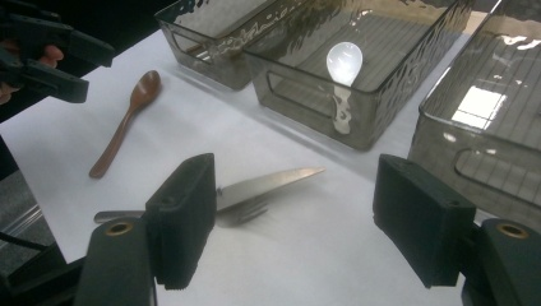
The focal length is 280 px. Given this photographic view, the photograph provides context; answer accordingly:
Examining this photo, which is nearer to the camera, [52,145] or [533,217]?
[533,217]

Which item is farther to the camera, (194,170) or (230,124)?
(230,124)

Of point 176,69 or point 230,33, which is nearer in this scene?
point 230,33

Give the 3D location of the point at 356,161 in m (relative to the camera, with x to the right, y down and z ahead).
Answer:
(0.084, 0.008, 0.268)

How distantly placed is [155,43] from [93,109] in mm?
168

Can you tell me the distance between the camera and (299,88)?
273mm

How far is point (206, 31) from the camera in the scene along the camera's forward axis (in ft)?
1.505

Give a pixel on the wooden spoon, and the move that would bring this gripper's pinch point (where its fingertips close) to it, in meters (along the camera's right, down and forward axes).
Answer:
(128, 117), offset (-0.201, -0.054, 0.261)

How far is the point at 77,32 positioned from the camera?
28.0cm

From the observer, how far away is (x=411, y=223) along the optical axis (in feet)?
0.261

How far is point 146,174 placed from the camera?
0.311 m

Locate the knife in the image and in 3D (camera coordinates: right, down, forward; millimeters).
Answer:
(268, 182), at (-1, 26, 248)

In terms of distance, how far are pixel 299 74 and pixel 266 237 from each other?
0.147m

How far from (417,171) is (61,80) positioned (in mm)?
268

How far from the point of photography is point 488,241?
0.061m

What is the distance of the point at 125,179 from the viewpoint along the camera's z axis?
1.024 ft

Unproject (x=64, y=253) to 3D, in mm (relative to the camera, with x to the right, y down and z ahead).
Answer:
(-199, 97, 267)

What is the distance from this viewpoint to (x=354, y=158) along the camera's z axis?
0.271 meters

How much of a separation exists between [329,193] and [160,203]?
20.4 centimetres

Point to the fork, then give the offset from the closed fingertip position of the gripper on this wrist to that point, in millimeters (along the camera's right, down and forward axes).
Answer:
(246, 213), offset (-30, 47, 136)
